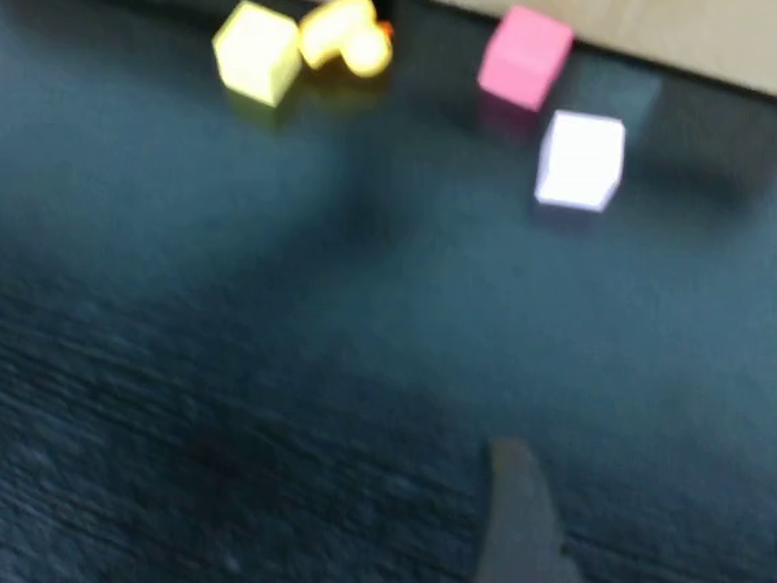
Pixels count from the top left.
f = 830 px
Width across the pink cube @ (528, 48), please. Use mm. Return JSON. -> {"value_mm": 45}
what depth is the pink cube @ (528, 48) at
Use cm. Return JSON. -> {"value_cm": 49.1}
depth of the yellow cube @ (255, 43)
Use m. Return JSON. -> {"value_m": 0.492}
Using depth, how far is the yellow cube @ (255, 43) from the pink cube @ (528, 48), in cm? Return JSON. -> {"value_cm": 16.1}
